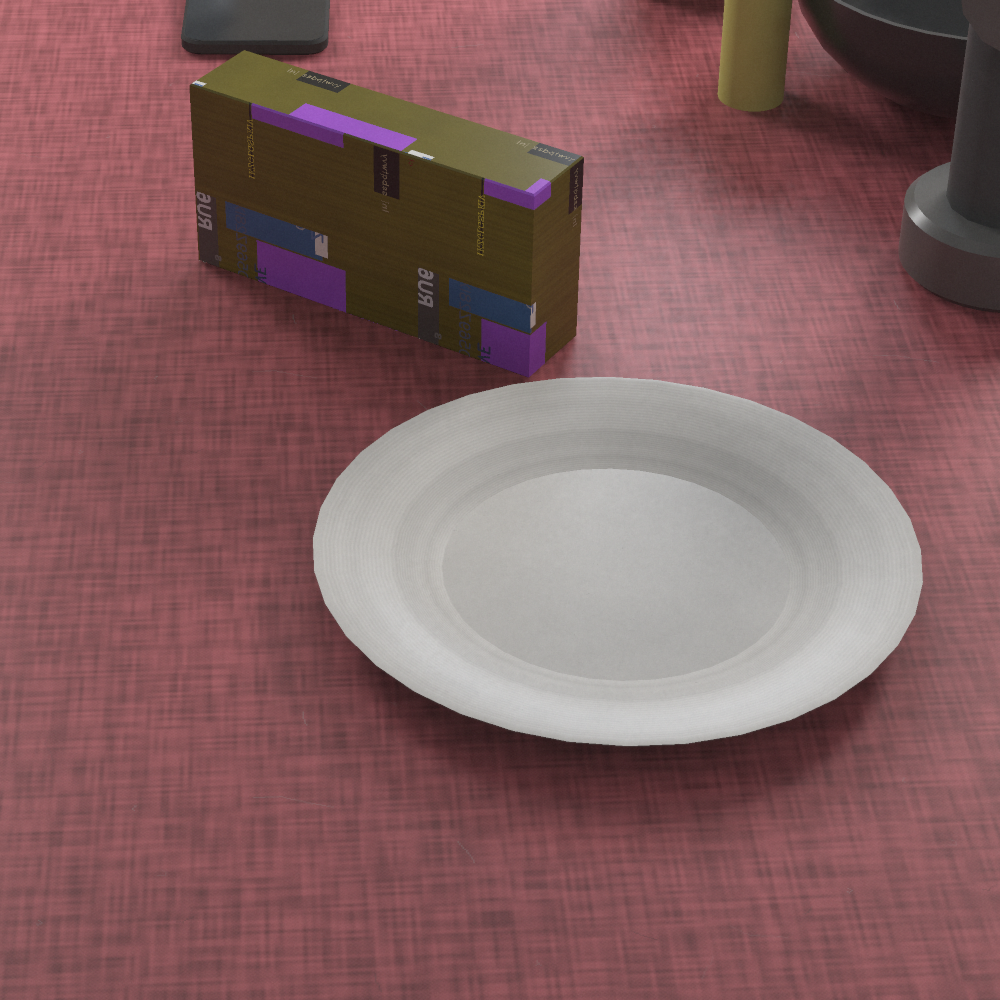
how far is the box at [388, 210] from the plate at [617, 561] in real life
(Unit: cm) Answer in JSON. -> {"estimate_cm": 20.7}
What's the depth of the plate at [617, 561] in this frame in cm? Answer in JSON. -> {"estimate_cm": 105.9}
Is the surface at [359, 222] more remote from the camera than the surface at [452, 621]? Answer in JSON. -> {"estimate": true}
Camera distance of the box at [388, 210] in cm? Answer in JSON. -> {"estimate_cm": 116.5}
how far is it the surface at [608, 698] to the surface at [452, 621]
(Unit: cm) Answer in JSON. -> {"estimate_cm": 7.6}
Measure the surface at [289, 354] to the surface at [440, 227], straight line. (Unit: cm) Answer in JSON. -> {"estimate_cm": 9.0}
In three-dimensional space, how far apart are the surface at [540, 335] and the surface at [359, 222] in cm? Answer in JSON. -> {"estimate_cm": 9.5}
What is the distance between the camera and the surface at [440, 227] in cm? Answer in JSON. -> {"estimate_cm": 115.3}
